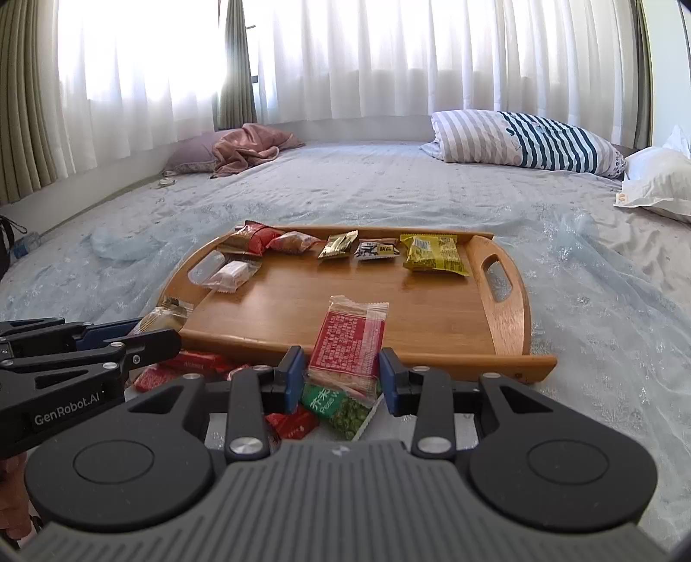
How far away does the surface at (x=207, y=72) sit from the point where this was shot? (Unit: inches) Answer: 52.0 inches or so.
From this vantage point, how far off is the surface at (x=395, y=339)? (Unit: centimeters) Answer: It's roughly 26.6 centimeters from the lens.
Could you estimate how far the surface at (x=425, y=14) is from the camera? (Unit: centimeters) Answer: Somewhere near 119.0 centimeters.
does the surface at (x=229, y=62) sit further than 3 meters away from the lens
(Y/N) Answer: N
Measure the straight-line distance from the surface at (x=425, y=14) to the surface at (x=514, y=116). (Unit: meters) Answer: Somewhere around 0.704 meters.
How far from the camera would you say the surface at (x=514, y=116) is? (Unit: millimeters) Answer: It's 1153 millimeters away.
